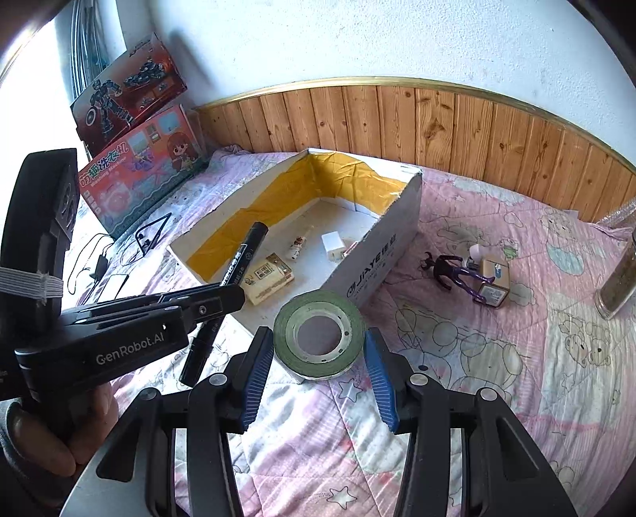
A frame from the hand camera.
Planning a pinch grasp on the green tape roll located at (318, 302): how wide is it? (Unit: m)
0.047
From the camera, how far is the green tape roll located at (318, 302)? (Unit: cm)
13.0
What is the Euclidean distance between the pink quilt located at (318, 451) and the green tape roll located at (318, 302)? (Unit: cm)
18.9
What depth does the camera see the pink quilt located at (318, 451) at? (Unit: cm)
20.5
